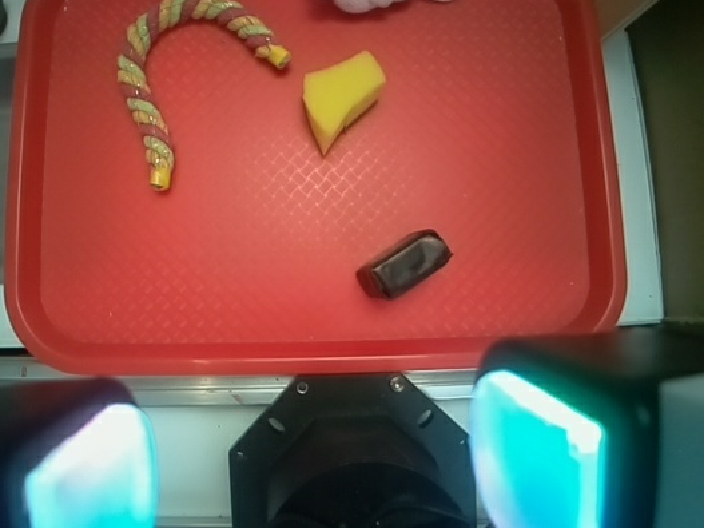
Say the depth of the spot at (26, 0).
279 mm
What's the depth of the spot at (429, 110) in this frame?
300 mm
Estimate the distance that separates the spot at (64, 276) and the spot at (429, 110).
268 mm
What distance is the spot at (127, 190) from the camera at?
278 mm
